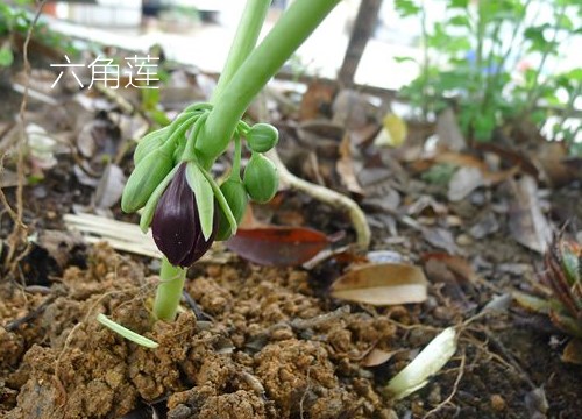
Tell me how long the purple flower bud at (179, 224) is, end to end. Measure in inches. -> roughly 1.3 inches
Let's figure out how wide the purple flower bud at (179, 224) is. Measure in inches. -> roughly 0.8 inches
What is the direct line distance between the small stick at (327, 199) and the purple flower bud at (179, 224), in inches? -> roughly 8.0 inches
